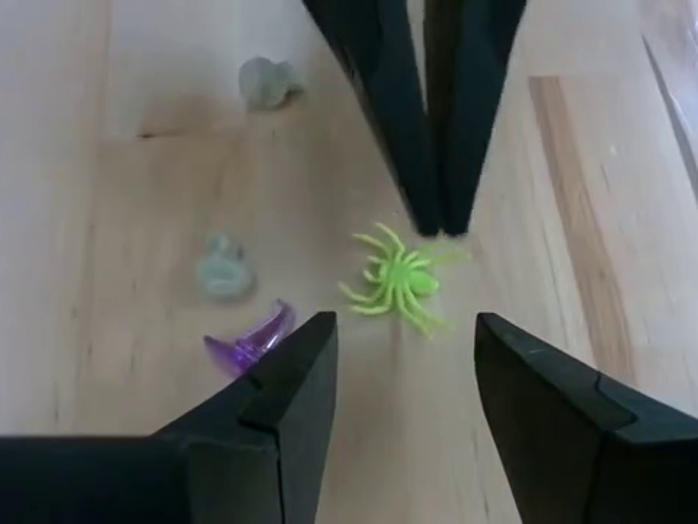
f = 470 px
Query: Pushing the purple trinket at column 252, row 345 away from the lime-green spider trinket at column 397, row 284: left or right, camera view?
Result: left
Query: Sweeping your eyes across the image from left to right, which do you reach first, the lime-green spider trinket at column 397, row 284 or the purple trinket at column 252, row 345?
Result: the purple trinket
